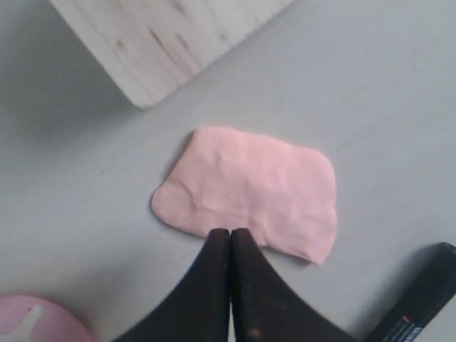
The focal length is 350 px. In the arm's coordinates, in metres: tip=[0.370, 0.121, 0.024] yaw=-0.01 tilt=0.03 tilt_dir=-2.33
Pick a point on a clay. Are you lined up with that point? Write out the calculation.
Clay: pixel (263, 184)
Spot straight below the gripper: (230, 206)
Error right in the image ≈ 0.013 m
Error up in the image ≈ 0.011 m
Image right, in the arm's axes = (cos(yaw), sin(yaw)) = (cos(-0.01), sin(-0.01)) = (1.000, -0.010)
Image up, in the arm's axes = (-sin(yaw), cos(yaw)) = (0.010, 1.000)
Move = error right * image right + error up * image up = 0.013 * (1.000, -0.010) + 0.011 * (0.010, 1.000) = (0.013, 0.011) m
Goal = tip + move = (0.370, 0.121) + (0.013, 0.011) = (0.383, 0.132) m
Length of the move = sqrt(0.013^2 + 0.011^2) = 0.017 m
Lined up (within 0.02 m)? 0.017 < 0.02, so yes
